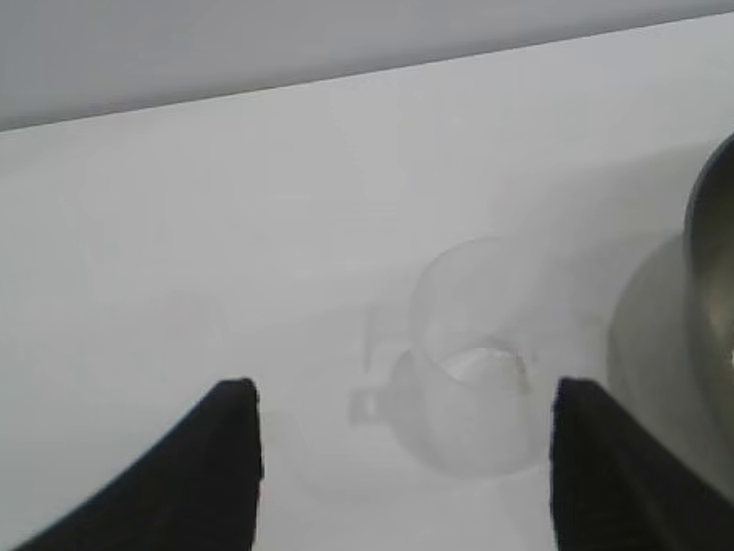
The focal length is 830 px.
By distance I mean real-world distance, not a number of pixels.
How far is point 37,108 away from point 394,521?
313 millimetres

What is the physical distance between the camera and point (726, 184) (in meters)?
0.342

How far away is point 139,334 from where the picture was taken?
386 mm

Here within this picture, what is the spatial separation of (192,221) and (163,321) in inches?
2.39

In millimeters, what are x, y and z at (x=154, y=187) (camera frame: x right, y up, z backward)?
(-111, 46, -441)

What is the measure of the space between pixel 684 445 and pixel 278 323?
0.610 feet

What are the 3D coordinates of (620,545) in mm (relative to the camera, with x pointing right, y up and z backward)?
(28, -29, -91)

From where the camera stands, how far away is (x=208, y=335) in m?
0.385

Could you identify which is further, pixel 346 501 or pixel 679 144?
pixel 679 144

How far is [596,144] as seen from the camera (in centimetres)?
45.9

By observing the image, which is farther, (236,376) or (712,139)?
(712,139)

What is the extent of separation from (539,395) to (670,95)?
8.85 inches

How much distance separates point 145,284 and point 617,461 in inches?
13.29

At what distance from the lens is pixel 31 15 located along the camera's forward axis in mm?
437

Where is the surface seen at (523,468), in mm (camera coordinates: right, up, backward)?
(65, -79, -344)

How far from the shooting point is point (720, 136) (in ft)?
1.514

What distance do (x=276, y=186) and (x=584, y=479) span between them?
353mm

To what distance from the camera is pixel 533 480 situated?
0.340 meters

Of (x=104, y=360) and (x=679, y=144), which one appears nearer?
(x=104, y=360)

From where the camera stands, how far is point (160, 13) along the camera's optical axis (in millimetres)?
455

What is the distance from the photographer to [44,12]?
1.437ft
